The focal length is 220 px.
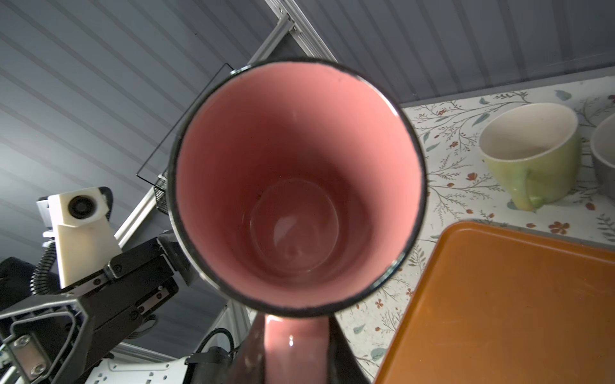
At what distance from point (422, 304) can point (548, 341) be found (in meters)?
0.121

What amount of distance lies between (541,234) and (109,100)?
2.718 feet

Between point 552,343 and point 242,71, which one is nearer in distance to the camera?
point 242,71

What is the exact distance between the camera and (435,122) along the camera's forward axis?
0.494 m

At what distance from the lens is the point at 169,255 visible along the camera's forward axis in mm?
249

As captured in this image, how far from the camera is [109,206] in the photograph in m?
0.232

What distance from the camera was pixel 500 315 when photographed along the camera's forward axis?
25.3 cm

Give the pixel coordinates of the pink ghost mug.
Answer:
(296, 186)

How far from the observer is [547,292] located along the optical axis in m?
0.237

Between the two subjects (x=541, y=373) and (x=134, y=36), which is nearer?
(x=541, y=373)

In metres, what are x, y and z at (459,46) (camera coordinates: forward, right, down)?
(0.439, 0.333, -0.269)

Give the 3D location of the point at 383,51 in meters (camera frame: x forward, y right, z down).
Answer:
(0.558, 0.227, -0.331)

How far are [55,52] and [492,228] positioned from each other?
869 mm

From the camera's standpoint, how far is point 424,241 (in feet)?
1.204

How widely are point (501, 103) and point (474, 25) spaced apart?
0.142m

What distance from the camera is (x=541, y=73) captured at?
0.390 meters

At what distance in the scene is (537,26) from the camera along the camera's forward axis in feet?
1.132

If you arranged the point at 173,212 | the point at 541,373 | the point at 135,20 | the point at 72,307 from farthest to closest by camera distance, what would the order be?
the point at 135,20 → the point at 541,373 → the point at 72,307 → the point at 173,212
